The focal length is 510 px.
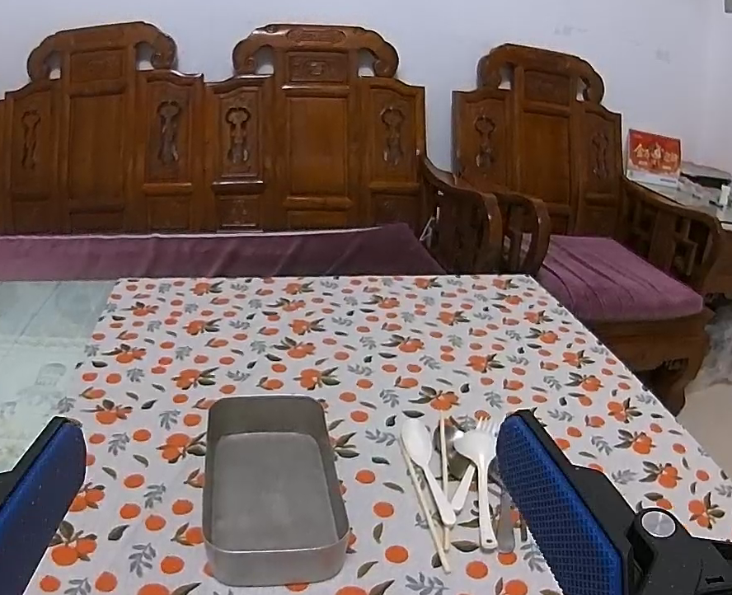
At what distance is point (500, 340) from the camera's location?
0.796 m

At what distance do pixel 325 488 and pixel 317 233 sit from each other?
107.8 centimetres

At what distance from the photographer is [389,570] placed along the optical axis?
408 mm

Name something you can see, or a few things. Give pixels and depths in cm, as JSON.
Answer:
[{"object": "table", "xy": [580, 374], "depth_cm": 72.0}, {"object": "sofa", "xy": [145, 175], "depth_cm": 143.3}, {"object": "metal tray", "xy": [274, 490], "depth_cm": 48.0}]

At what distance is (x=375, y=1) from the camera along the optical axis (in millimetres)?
1437

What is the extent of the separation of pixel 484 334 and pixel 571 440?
26.8 cm

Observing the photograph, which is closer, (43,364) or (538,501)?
(538,501)

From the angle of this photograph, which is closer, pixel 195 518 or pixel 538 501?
pixel 538 501

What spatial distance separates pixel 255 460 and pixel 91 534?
7.55 inches

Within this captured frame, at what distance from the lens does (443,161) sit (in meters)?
1.686

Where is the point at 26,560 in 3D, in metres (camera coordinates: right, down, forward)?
(-0.061, 0.051, 0.070)

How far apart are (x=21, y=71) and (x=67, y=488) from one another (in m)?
1.794

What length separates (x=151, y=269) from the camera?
1.195m

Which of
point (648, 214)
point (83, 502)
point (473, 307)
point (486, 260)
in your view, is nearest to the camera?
point (83, 502)

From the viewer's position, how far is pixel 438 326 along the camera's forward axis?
82.5 centimetres

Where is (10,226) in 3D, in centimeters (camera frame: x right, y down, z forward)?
(-116.4, -23.0, 136.3)

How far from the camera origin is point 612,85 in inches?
65.14

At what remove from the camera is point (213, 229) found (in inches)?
59.01
